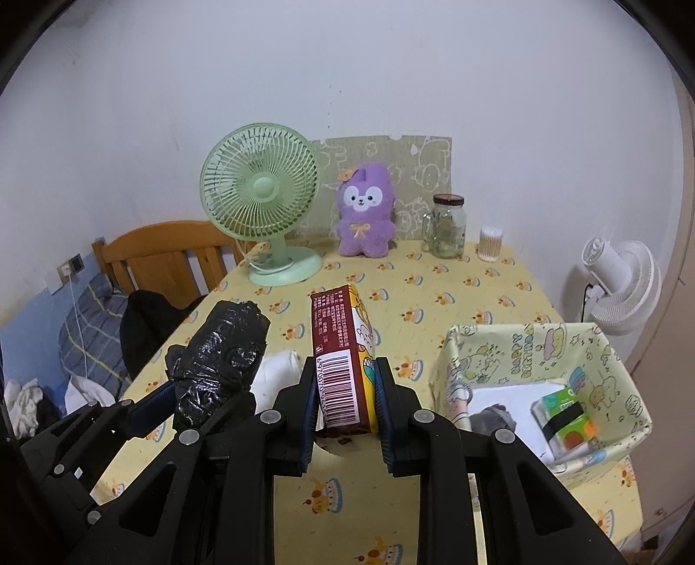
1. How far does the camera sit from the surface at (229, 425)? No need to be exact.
That's 11cm.
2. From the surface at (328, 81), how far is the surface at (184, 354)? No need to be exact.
It's about 67cm.
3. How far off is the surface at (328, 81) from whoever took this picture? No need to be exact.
I'd say 50cm.
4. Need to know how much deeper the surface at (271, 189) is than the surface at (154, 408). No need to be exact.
Roughly 29cm.
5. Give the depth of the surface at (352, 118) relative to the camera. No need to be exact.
55cm from the camera.
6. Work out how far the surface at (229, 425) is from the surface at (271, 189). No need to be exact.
Close to 39cm.
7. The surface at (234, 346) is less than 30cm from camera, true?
Yes.
